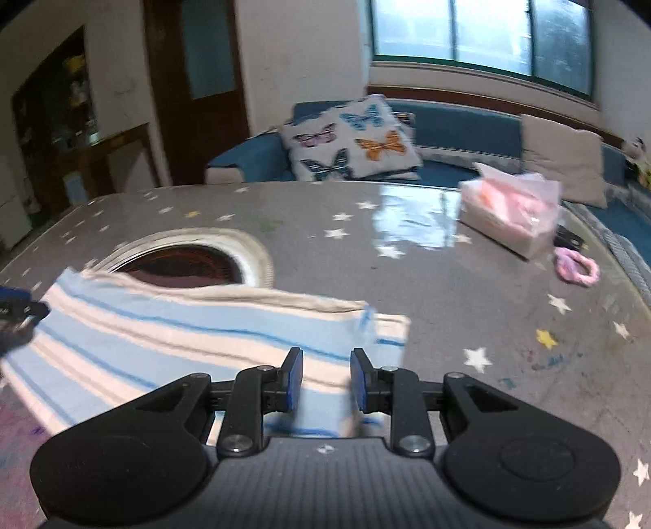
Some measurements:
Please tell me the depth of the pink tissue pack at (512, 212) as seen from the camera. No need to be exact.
The camera is 30 cm from the pink tissue pack at (512, 212).

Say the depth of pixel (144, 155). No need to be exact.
I'd estimate 209 cm.

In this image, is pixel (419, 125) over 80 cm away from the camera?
yes

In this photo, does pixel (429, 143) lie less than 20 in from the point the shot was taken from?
no

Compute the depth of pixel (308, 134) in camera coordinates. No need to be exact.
That's 138 cm.

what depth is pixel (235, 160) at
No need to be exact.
Pixel (235, 160) sits about 121 cm away.

